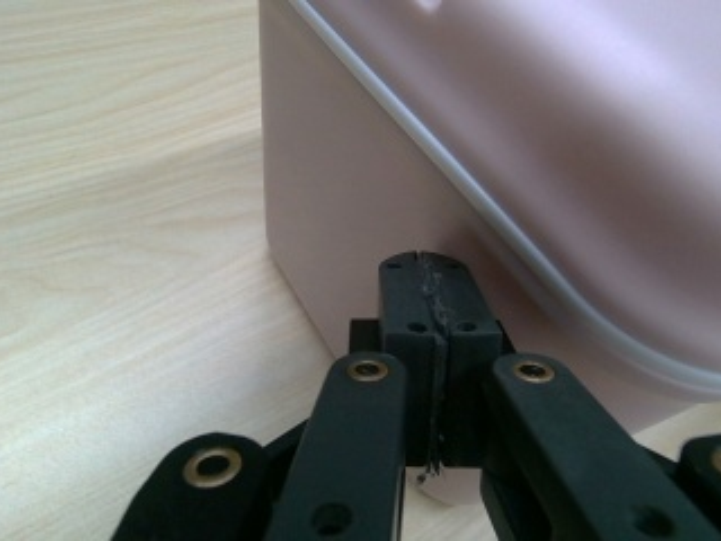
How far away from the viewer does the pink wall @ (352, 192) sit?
Around 14.1 cm.
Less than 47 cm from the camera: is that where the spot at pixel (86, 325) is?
Yes.
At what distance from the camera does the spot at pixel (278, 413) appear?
Around 18.6 cm.
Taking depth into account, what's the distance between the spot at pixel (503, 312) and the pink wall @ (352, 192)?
Around 6.3 cm.
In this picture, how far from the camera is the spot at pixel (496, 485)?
Around 7.4 cm.
